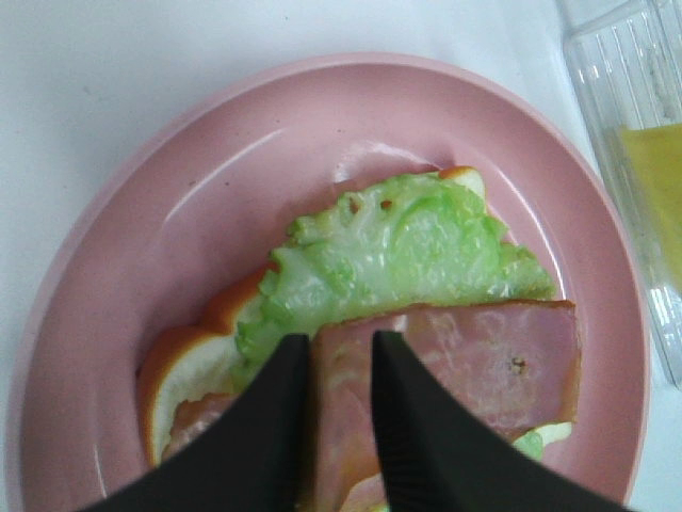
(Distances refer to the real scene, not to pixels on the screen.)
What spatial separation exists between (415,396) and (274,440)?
0.026m

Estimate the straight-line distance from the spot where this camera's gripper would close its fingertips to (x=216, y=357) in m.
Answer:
0.039

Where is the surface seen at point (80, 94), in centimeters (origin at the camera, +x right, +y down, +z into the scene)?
(-7.3, -3.9, 15.0)

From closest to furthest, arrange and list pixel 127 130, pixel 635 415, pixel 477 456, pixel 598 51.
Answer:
1. pixel 477 456
2. pixel 127 130
3. pixel 635 415
4. pixel 598 51

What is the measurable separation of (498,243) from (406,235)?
3.7 cm

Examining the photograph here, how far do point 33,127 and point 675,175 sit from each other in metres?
0.223

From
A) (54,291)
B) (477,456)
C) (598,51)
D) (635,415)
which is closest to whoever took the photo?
(477,456)

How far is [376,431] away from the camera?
112 millimetres

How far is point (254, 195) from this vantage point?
0.164 m

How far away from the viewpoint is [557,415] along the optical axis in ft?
0.580

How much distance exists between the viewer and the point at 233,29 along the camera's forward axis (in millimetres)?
167

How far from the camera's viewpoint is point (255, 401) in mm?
87

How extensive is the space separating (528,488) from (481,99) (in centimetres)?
13.4

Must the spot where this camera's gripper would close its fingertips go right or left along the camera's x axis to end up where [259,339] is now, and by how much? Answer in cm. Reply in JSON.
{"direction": "left", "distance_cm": 2.2}

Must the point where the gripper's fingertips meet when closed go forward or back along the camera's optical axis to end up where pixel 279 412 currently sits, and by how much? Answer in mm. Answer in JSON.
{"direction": "back", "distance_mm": 37}

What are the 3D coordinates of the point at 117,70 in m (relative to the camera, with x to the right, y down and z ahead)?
(-0.064, -0.047, 0.154)

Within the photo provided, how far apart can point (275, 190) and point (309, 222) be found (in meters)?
0.023

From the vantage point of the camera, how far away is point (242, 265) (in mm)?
163

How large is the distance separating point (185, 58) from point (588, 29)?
0.558ft

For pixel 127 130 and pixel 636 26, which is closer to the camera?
pixel 127 130

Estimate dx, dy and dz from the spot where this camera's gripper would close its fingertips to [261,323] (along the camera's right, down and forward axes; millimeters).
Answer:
(-21, -7, 23)

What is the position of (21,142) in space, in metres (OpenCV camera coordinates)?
(-0.086, -0.024, 0.144)

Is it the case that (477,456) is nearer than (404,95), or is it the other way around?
(477,456)

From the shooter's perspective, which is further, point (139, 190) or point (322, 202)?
point (322, 202)

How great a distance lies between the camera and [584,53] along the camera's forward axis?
8.96 inches

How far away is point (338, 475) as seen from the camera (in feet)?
0.390

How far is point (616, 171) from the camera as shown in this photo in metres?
0.233
